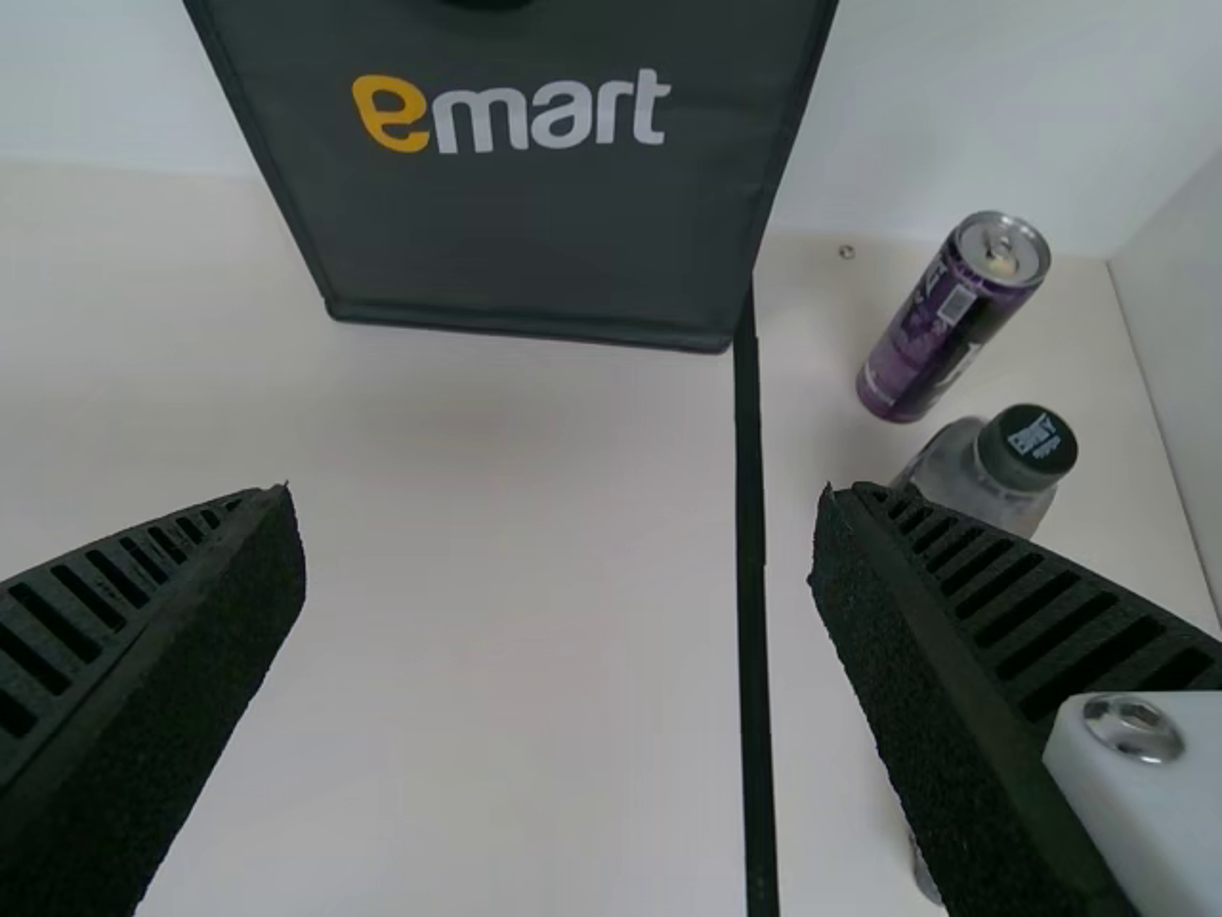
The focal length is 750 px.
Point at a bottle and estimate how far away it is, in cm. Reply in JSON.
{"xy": [995, 469], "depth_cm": 34.8}
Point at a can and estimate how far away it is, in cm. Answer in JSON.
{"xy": [990, 262], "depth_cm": 41.1}
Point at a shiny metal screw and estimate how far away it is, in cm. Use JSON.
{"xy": [1121, 721], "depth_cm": 6.0}
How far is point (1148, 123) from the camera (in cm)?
51.5
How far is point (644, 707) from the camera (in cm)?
43.4
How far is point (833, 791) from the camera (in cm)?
42.2
